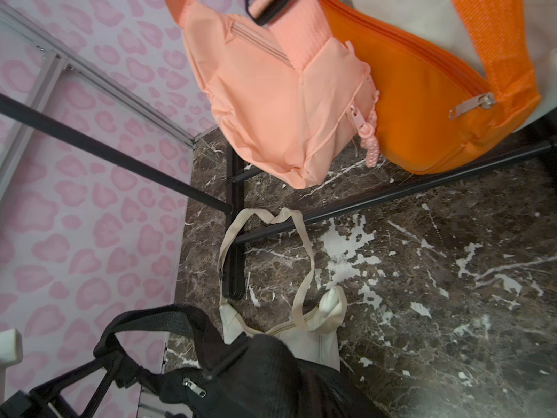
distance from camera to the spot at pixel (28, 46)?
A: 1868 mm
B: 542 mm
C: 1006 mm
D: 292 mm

B

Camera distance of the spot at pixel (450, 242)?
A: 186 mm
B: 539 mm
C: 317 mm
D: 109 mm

C

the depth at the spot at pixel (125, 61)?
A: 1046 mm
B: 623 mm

B

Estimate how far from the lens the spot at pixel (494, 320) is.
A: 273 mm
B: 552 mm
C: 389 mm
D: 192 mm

A

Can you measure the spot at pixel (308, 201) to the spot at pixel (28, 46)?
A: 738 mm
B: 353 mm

A

